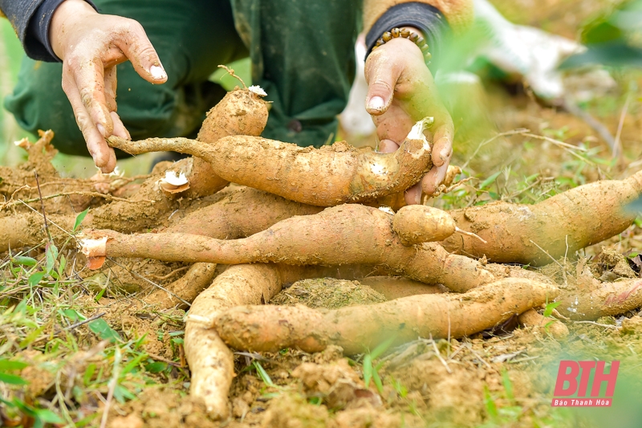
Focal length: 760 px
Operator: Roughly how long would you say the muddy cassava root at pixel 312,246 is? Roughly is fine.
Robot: approximately 367 millimetres
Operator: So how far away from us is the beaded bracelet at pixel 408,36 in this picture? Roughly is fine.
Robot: approximately 814 millimetres
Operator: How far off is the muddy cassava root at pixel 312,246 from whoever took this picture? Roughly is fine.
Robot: approximately 684 millimetres
